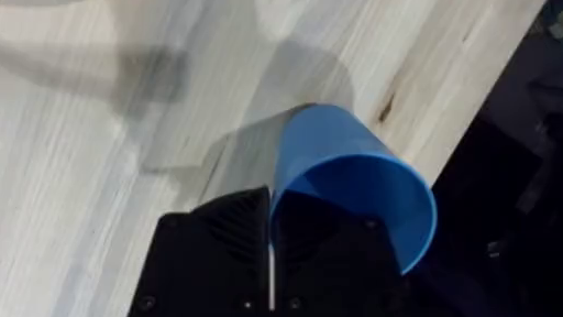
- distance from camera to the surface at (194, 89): 24.1 cm.
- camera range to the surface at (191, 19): 22.7 cm.
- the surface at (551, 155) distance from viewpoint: 173.6 cm.
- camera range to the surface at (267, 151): 27.3 cm.
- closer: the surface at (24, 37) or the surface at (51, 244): The surface at (24, 37).
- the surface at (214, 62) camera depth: 24.0 cm.
